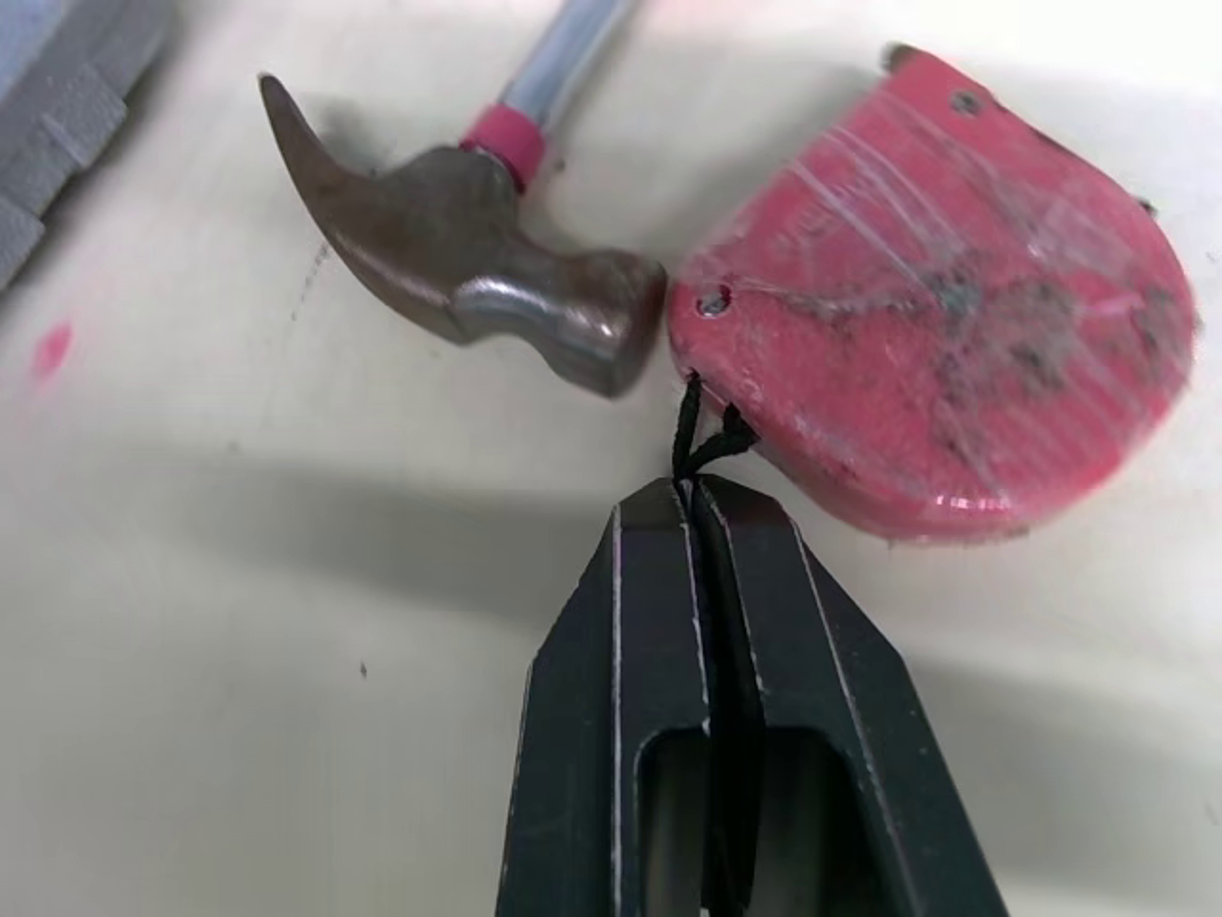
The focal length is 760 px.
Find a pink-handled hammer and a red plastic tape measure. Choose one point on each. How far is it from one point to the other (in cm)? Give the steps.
Pink-handled hammer: at (478, 258), depth ≈ 10.4 cm
Red plastic tape measure: at (934, 363), depth ≈ 8.3 cm
Offset in the image plane ≈ 5.7 cm
Depth offset = 10.4 − 8.3 = 2.1 cm
Straight-line distance = √(offset in the image plane² + depth offset²) = √(5.7² + 2.1²) = 6.1 cm
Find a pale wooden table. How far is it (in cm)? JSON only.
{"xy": [228, 629], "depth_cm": 10.1}
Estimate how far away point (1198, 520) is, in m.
0.09
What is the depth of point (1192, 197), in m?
0.10
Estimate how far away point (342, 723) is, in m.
0.10
